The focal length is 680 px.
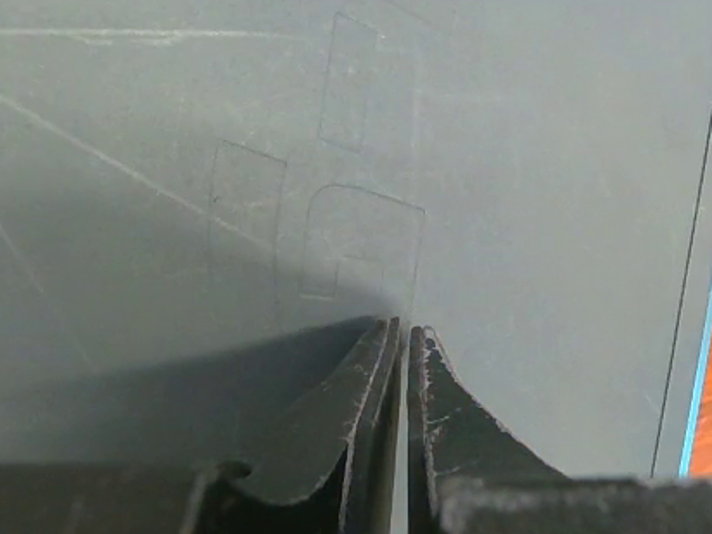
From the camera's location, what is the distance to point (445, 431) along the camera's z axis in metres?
0.087

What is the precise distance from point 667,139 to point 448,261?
8.6 cm

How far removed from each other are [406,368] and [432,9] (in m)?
0.079

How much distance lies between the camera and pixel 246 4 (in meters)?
0.123

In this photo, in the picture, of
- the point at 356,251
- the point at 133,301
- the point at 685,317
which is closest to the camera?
the point at 133,301

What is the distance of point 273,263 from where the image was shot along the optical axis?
5.31 inches

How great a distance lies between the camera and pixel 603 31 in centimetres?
16.9

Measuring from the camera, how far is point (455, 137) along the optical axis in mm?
151

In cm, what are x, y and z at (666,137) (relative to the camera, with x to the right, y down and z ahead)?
(9.2, -3.8, 18.8)

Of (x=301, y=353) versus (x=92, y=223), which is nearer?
(x=92, y=223)

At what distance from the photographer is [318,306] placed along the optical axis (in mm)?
142

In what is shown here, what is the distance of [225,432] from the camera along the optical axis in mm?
135

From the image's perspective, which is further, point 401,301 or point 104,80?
point 401,301

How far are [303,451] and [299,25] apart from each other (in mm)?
83

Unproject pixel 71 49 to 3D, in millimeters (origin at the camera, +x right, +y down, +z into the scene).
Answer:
(-45, -35, 111)

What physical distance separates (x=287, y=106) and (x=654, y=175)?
0.382 feet

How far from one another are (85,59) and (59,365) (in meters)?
0.050

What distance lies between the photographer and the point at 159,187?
121 millimetres

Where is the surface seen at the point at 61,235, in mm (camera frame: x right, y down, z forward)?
(-47, -5, 115)

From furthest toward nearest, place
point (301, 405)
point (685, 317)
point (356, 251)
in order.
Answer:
1. point (685, 317)
2. point (356, 251)
3. point (301, 405)

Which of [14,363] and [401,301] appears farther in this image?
[401,301]

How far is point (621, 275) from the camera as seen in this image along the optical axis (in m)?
0.189

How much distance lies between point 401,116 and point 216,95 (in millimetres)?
40
